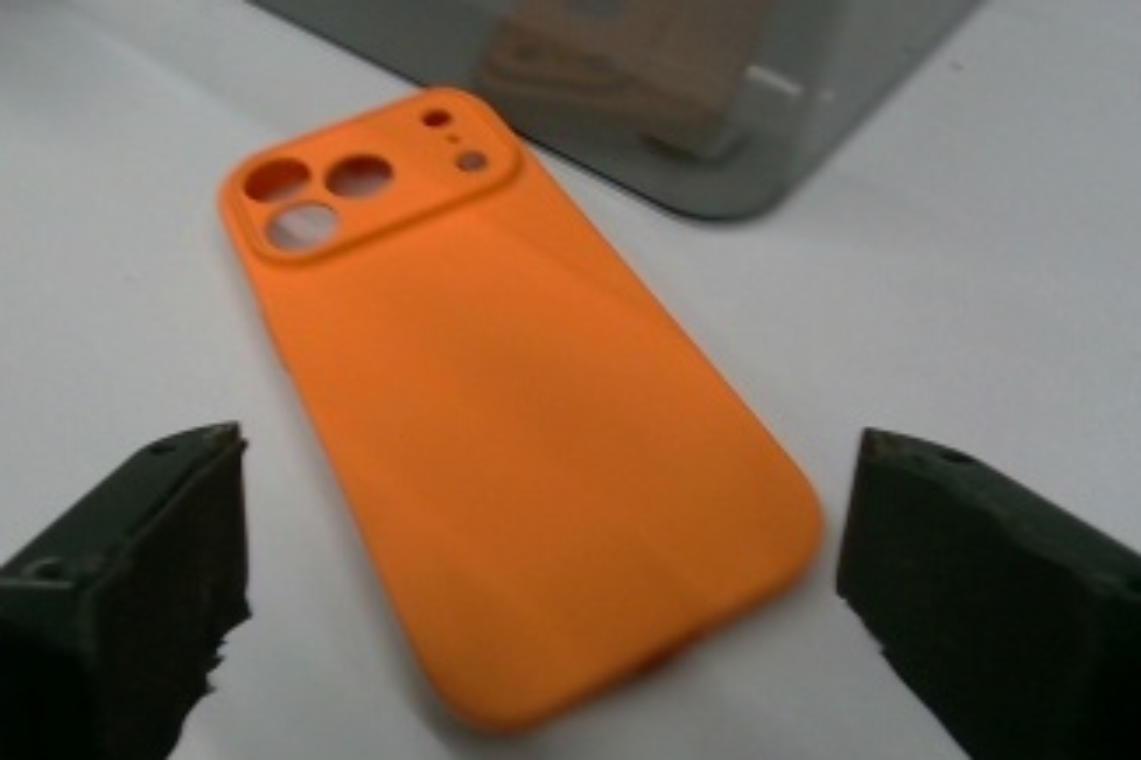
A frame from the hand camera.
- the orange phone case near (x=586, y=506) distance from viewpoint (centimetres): 13.3
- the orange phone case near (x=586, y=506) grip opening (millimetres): 72
